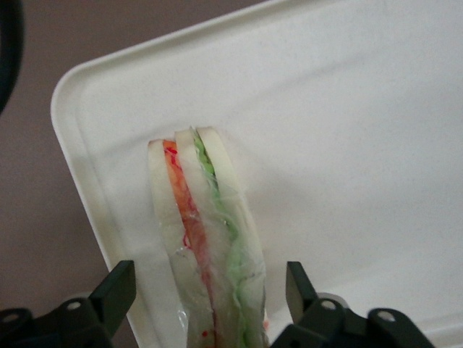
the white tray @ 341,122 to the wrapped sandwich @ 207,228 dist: 0.12 metres
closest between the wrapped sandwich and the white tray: the wrapped sandwich
